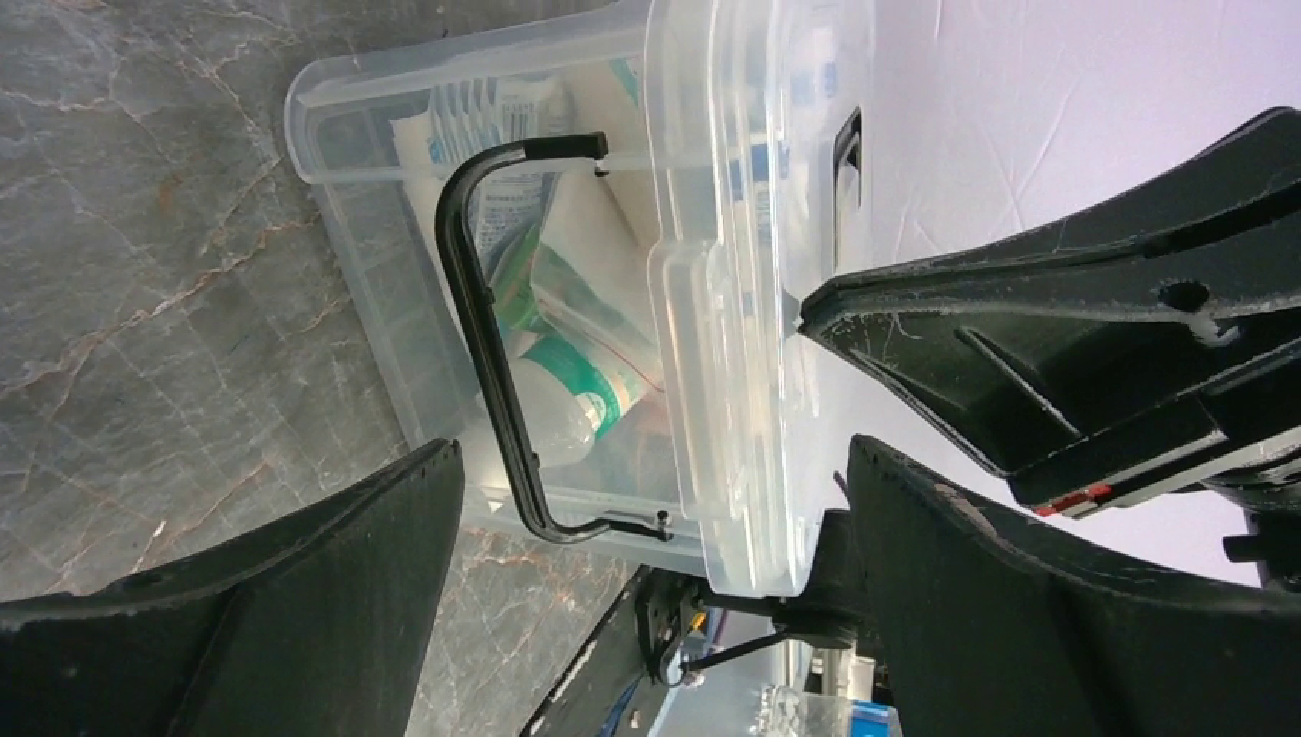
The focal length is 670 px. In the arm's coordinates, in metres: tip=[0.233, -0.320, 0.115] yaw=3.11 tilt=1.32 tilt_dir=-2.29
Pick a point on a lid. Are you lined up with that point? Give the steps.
Lid: at (757, 65)
Going straight down, the gripper lands at: (309, 433)
Gap right in the picture ≈ -0.004 m
Gap up in the picture ≈ 0.080 m
Picture right, in the arm's axes = (cos(yaw), sin(yaw)) = (cos(3.11), sin(3.11)) = (-1.000, 0.032)
Picture up, in the arm's axes = (-sin(yaw), cos(yaw)) = (-0.032, -1.000)
Move = gap right · picture right + gap up · picture up = -0.004 · (-1.000, 0.032) + 0.080 · (-0.032, -1.000) = (0.001, -0.080) m
New position = tip + move = (0.233, -0.320) + (0.001, -0.080) = (0.234, -0.400) m
Length of the move = √(0.001² + (-0.080)²) = 0.080 m
Lined up (within 0.02 m)? 0.080 ≥ 0.02, so no
